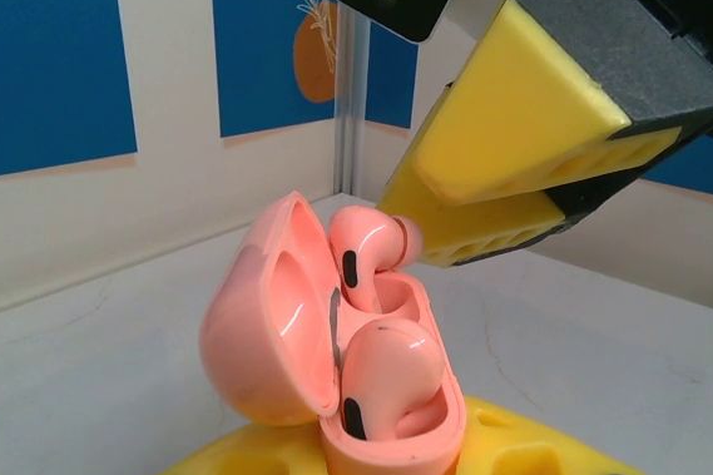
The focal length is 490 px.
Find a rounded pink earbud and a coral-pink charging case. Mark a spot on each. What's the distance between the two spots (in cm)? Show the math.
Rounded pink earbud: pixel (394, 366), depth ≈ 7.5 cm
Coral-pink charging case: pixel (277, 326), depth ≈ 6.8 cm
Gap in the image plane ≈ 1.8 cm
Depth gap = 7.5 - 6.8 = 0.7 cm
Straight-line distance = sqrt(gap in the image plane^2 + depth gap^2) = sqrt(1.8^2 + 0.7^2) = 1.9 cm
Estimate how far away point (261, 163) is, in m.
0.781
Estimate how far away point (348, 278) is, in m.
0.097
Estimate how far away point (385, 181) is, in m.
0.921
